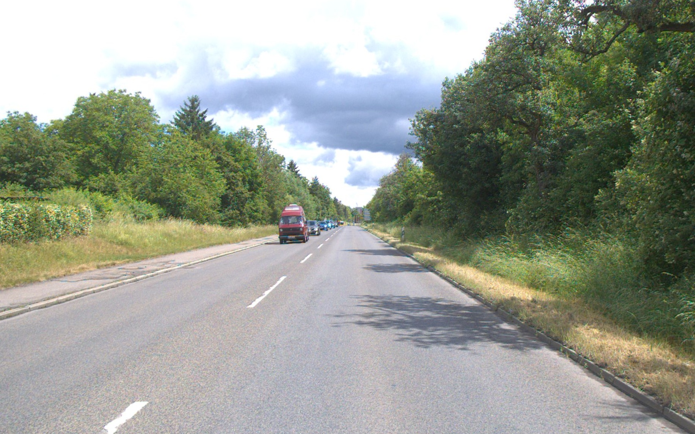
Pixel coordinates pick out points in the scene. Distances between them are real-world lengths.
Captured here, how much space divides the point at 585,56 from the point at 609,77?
1091 cm

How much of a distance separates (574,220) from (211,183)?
41.7m

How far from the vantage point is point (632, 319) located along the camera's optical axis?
9.68m

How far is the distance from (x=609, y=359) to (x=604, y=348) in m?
0.38

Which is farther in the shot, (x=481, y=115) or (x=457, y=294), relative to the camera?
(x=481, y=115)

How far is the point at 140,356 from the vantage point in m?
7.34

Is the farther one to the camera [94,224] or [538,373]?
[94,224]

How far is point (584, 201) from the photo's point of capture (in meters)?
20.0

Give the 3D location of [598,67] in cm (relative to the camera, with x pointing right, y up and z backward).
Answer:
(893, 510, -2293)

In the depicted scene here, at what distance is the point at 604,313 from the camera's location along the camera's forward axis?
1096cm

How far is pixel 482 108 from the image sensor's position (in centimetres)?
2092

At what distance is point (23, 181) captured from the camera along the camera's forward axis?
4694 centimetres

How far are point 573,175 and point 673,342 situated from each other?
11859mm

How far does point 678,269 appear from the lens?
39.3ft

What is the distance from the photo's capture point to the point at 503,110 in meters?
21.3

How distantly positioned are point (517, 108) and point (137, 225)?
2474cm

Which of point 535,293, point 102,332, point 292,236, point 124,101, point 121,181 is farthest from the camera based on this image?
point 124,101

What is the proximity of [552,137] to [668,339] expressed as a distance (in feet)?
47.6

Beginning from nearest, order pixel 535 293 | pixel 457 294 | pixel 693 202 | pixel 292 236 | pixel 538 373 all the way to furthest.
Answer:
1. pixel 538 373
2. pixel 693 202
3. pixel 535 293
4. pixel 457 294
5. pixel 292 236

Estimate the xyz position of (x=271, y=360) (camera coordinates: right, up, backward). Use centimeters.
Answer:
(-82, -147, -705)

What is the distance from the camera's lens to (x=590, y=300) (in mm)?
12079

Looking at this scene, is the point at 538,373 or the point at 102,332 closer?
the point at 538,373

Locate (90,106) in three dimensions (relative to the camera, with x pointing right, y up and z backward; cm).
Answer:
(-2674, 1094, -6884)
